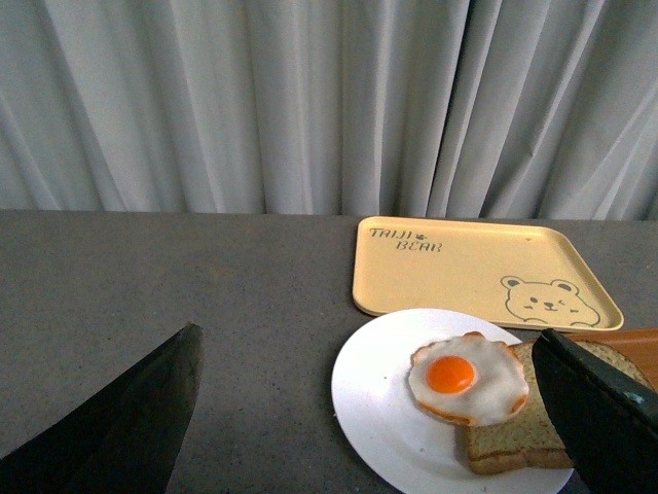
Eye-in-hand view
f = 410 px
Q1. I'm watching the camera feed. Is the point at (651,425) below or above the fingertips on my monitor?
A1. In the image, the point at (651,425) is below the fingertips.

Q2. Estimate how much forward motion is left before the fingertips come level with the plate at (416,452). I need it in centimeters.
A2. It's 13 cm.

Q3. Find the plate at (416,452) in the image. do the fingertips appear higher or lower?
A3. The fingertips are higher in the image.

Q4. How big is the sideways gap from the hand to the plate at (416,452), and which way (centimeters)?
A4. My estimate is 6 cm to the right.

